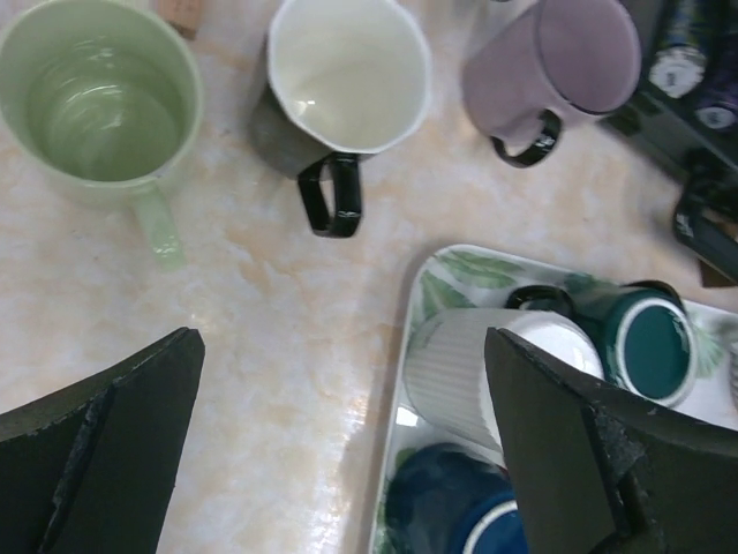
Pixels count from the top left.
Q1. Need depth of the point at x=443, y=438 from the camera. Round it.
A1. 36 cm

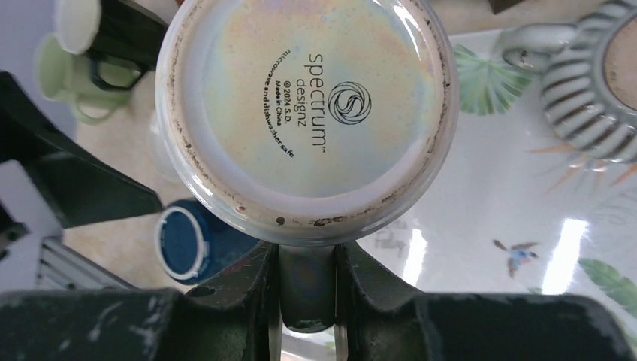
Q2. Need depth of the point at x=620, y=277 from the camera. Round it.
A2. 23 cm

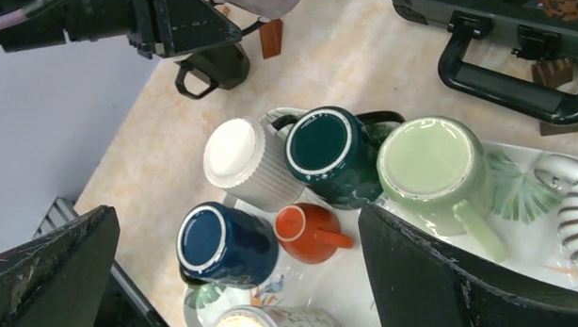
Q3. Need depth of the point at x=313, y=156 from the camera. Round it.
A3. 39 cm

